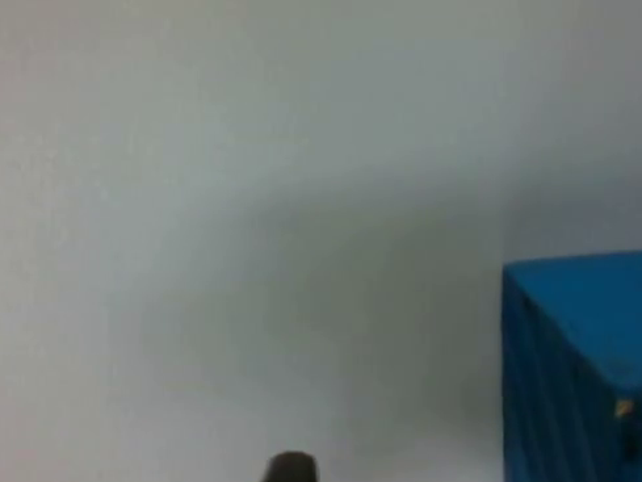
**Work out how far the spot at pixel (177,61) is from the camera's viewpoint. No need to be exact. Don't use digits.**
Twelve centimetres.

**Can you measure the blue block @ (626,403) to the spot at pixel (177,61)? No need to be exact. Don't use digits.**
Eight centimetres.

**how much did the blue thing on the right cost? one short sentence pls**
Can't tell its price from a photo.

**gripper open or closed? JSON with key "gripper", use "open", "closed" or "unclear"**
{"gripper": "unclear"}

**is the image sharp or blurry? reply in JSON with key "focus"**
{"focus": "blurry"}

**Depth to the spot at pixel (32,380), please. No need to be exact. Don't use digits.**
Thirteen centimetres.

